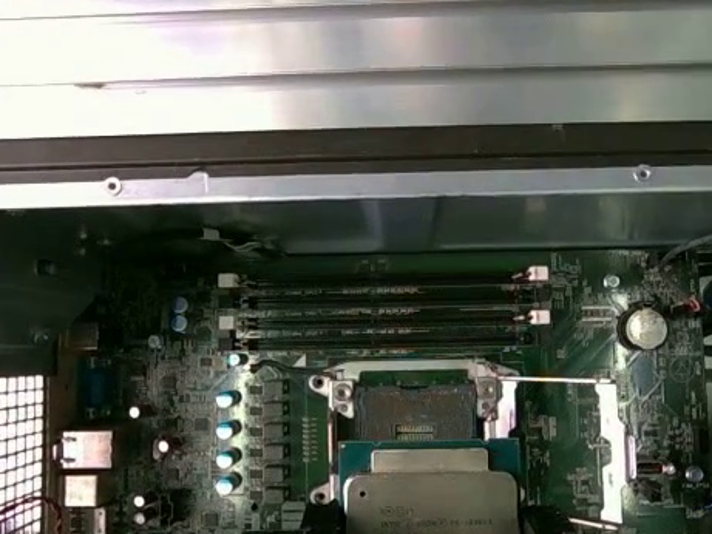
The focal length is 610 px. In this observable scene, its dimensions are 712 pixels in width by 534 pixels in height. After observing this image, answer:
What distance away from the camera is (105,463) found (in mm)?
277

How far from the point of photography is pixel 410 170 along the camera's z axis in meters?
0.159

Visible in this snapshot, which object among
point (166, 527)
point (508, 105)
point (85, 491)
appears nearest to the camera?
point (85, 491)

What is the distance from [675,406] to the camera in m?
0.285

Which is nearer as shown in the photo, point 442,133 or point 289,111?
point 442,133

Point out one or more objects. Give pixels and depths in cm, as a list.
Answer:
- cpu cover (612, 448): 24.0 cm

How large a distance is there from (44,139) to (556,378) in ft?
0.774

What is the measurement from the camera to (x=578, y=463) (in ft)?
0.936

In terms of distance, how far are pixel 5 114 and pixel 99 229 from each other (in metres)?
0.156

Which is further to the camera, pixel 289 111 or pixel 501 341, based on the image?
pixel 289 111

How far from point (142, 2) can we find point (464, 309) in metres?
0.249

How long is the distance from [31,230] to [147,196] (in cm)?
8.2

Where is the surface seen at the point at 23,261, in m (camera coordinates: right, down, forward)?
(-0.116, -0.002, 0.220)

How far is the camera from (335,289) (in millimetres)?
305

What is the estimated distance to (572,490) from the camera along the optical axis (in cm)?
28.4

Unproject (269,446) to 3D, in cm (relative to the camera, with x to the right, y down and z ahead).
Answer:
(-4.1, 8.7, 29.3)

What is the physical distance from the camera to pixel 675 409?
28.5 centimetres

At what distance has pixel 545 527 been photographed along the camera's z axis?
0.132m
